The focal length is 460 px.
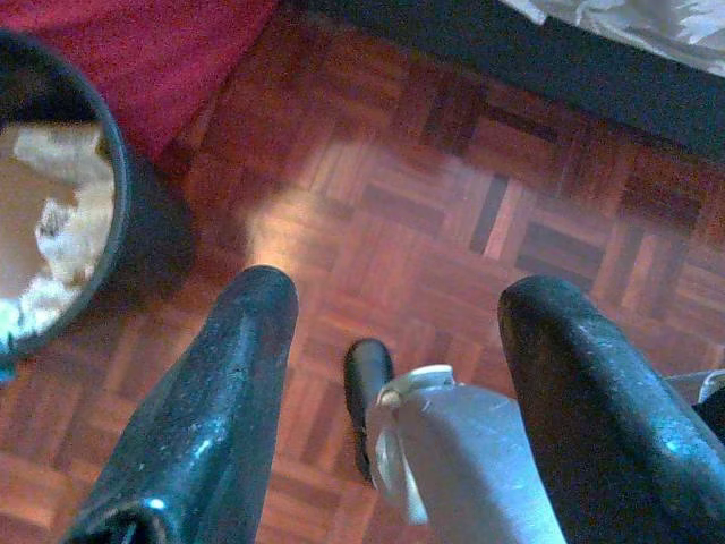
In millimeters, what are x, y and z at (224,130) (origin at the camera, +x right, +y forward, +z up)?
(-207, 675, 211)

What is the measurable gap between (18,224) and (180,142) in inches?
9.50

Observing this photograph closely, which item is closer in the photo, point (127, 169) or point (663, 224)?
point (127, 169)

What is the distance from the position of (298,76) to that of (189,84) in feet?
0.535

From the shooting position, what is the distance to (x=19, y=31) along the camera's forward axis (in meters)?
0.400

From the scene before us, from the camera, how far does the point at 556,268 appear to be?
68.8 centimetres

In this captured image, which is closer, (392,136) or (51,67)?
(51,67)

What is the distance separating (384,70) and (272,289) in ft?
2.208

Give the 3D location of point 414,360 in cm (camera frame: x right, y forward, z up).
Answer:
(7.1, 66.7, -12.7)

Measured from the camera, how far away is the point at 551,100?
27.35 inches

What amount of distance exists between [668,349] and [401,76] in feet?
1.901

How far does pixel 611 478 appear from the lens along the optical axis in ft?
0.201

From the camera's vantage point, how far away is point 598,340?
0.071m

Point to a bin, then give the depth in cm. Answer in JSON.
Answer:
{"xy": [68, 215], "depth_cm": 53.7}

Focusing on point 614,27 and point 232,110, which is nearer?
point 614,27

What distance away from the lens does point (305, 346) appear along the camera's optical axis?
66.4cm

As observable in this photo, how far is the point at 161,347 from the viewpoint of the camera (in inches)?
25.73

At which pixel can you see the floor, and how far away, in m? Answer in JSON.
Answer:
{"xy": [453, 204], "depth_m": 0.683}

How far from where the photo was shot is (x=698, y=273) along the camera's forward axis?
695mm
